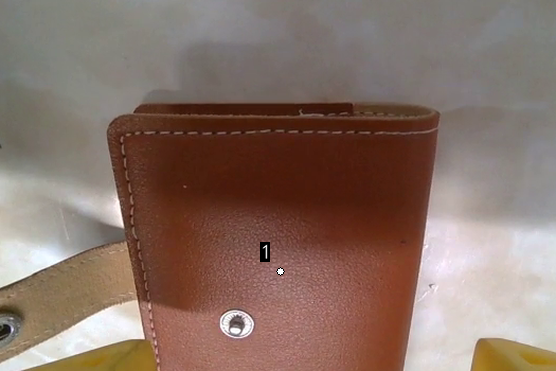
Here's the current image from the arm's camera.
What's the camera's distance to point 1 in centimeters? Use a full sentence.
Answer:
The distance from the camera to point 1 comes out to 10.1 cm.
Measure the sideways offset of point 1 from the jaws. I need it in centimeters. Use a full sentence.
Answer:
For the fingers to line up with point 1, the hand should shift 0.8 cm left.
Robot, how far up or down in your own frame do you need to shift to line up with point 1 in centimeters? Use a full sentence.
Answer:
In the wrist camera image, the vertical offset of point 1 from the gripper's pointing line is 1.3 cm up.
